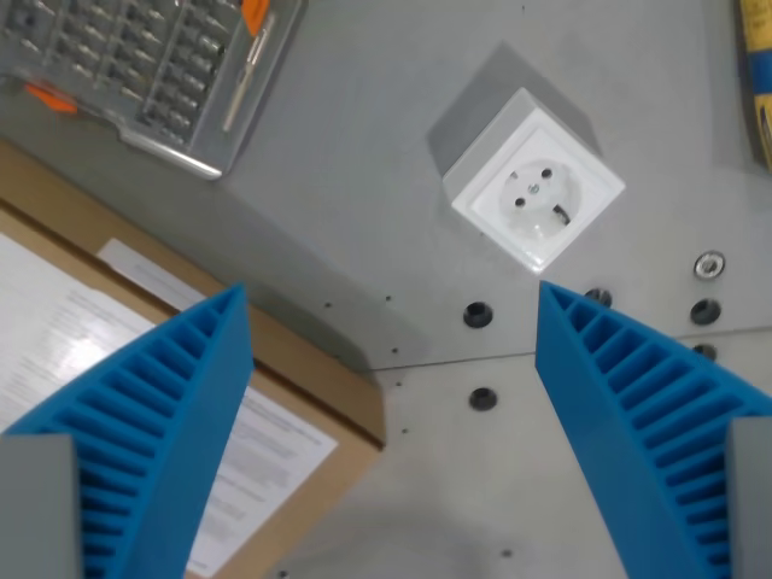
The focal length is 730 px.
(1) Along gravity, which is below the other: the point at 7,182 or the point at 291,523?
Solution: point at 7,182
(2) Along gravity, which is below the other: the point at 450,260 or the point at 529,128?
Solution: point at 450,260
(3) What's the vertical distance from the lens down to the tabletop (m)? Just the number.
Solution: 0.389
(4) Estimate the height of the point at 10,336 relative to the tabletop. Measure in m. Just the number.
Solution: 0.059
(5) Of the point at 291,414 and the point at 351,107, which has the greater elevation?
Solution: point at 291,414
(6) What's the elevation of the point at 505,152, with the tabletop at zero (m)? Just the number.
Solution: 0.043
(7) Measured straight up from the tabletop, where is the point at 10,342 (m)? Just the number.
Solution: 0.058
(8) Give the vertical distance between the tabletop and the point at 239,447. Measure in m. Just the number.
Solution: 0.061
